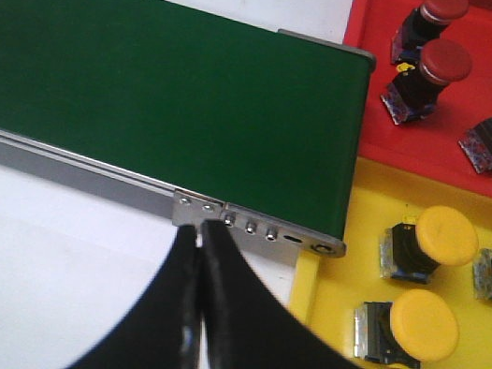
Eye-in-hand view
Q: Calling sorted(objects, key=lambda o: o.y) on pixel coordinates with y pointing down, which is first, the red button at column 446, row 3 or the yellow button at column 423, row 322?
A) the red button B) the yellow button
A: A
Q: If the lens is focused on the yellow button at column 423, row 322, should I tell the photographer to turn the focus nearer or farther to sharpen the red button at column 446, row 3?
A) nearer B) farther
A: B
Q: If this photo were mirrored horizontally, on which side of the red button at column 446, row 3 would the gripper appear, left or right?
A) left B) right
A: B
